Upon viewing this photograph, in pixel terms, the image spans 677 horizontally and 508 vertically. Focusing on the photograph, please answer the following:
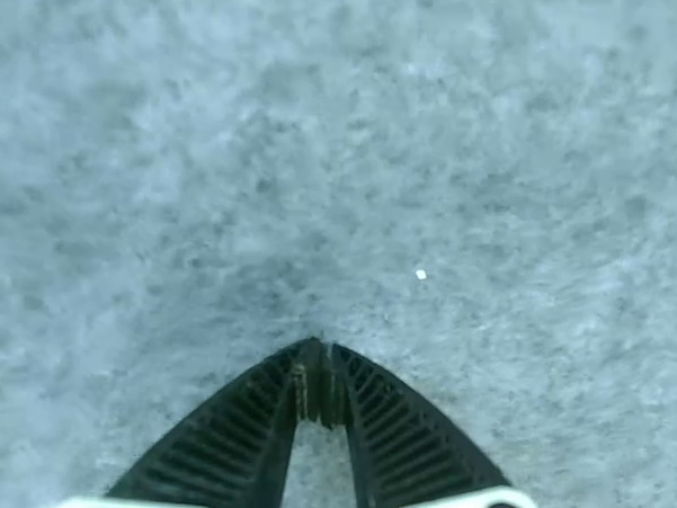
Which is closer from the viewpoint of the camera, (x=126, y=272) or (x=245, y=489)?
(x=245, y=489)

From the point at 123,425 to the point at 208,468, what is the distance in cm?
7.4

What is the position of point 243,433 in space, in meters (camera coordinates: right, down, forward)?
(-0.018, 0.034, 0.096)

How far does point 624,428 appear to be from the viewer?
138 mm

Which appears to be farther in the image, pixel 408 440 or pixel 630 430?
pixel 630 430

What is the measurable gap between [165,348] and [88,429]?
36 millimetres

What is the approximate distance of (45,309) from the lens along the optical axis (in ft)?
0.457

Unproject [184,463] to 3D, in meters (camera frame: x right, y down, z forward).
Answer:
(-0.027, 0.036, 0.089)

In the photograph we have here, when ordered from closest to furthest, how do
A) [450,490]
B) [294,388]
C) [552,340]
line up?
[450,490], [294,388], [552,340]

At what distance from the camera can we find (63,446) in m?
0.153

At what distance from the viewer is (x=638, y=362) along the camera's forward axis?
13.2 cm

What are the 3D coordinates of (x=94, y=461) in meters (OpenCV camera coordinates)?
(-0.072, 0.061, 0.152)

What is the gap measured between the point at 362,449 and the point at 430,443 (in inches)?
0.50

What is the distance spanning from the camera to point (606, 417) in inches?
5.41

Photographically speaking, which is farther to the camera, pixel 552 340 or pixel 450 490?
pixel 552 340

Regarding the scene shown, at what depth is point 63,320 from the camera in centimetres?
14.0

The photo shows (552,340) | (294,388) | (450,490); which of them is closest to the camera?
(450,490)

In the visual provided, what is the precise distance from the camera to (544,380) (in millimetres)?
136

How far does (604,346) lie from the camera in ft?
0.433

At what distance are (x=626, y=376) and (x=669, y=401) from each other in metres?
0.014

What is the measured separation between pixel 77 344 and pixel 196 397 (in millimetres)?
35

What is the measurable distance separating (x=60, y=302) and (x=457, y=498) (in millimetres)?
113

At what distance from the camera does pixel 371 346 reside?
0.139 m
